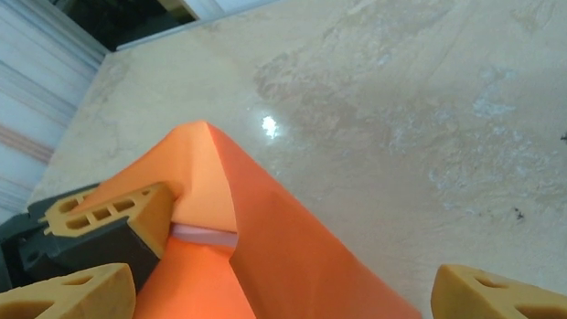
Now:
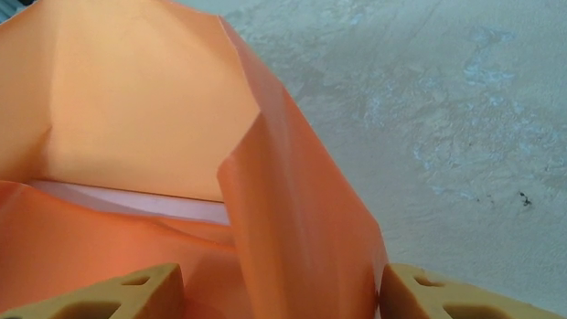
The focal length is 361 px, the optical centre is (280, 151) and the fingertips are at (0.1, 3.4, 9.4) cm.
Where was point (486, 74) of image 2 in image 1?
[491, 107]
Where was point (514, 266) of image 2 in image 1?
[507, 268]
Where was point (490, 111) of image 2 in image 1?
[493, 140]
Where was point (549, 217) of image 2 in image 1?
[537, 228]
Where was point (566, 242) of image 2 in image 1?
[550, 249]
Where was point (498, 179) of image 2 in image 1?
[498, 197]
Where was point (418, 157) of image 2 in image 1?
[432, 179]
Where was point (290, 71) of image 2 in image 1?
[328, 107]
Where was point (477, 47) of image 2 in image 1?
[485, 83]
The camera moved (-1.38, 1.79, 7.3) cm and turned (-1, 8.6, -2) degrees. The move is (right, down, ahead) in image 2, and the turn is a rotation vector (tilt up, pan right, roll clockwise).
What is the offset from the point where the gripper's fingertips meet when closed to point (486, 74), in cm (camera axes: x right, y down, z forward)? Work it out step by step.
Match in image 1: (491, 107)
Lens distortion: small
Without the rotation = (491, 107) rotated by (1, -8.6, 2) degrees = (425, 110)
Disparity in x = 425 − 486 = -61 px
Pixels from centre = 425 − 280 = 145 px
Depth = (focal length × move right − pixels from centre × move ahead) / disparity = (361 × (-1.38) − 145 × 7.3) / (-61) = (-498.18 − 1058.5) / (-61) = -1556.68 / (-61) = 25.5 cm
Right of the camera = (x − centre x) × depth / focal length = (486 − 280) × 25.5 / 361 = 14.6 cm
Down from the camera = (y − centre y) × depth / focal length = (74 − 151) × 25.5 / 361 = -5.4 cm
Offset = (right, down, depth) − fingertips = (14.6, -5.4, 25.5) − (0.1, 3.4, 9.4) = (14.5, -8.8, 16.1) cm
Is that point where the fingertips would close? no
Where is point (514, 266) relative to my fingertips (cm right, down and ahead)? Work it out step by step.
Match in image 1: (507, 268)
Lens distortion: small
Without the rotation = (507, 268) rotated by (1, -8.6, 2) degrees = (433, 259)
Disparity in x = 433 − 514 = -81 px
Pixels from centre = 433 − 280 = 153 px
Depth = (focal length × move right − pixels from centre × move ahead) / disparity = (361 × (-1.38) − 153 × 7.3) / (-81) = (-498.18 − 1116.9) / (-81) = -1615.08 / (-81) = 19.9 cm
Right of the camera = (x − centre x) × depth / focal length = (514 − 280) × 19.9 / 361 = 12.9 cm
Down from the camera = (y − centre y) × depth / focal length = (266 − 151) × 19.9 / 361 = 6.3 cm
Offset = (right, down, depth) − fingertips = (12.9, 6.3, 19.9) − (0.1, 3.4, 9.4) = (12.8, 2.9, 10.5) cm
Is that point where the fingertips would close? no
